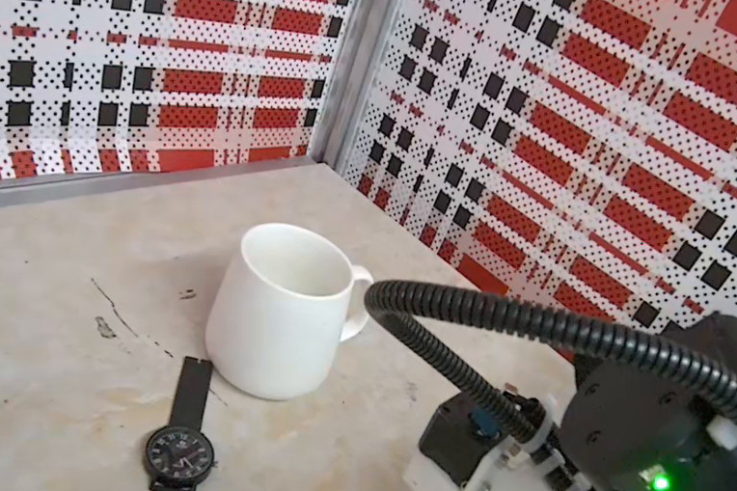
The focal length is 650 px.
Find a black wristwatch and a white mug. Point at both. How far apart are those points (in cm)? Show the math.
Black wristwatch: pixel (178, 450), depth ≈ 39.2 cm
White mug: pixel (281, 318), depth ≈ 41.7 cm
Offset in the image plane ≈ 9.5 cm
Depth offset = 41.7 - 39.2 = 2.5 cm
Total distance = sqrt(offset in the image plane^2 + depth offset^2) = sqrt(9.5^2 + 2.5^2) = 9.8 cm
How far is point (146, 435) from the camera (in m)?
0.400
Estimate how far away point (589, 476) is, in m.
0.208
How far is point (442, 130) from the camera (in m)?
0.744
